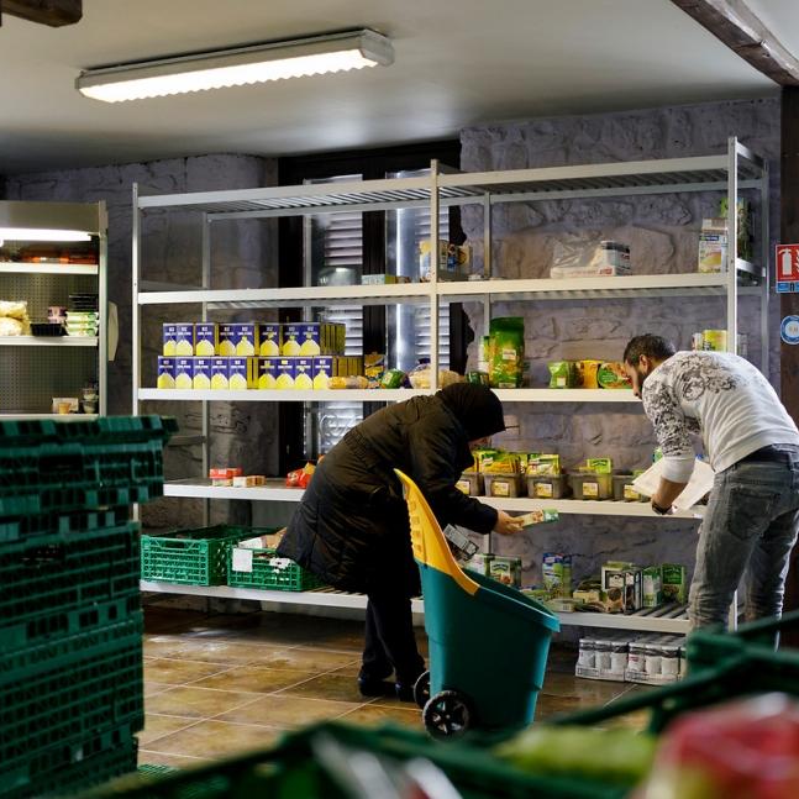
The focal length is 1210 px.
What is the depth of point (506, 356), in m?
5.91
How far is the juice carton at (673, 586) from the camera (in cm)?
588.7
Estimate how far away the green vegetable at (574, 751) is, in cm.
92.9
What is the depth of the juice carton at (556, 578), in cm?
587.1
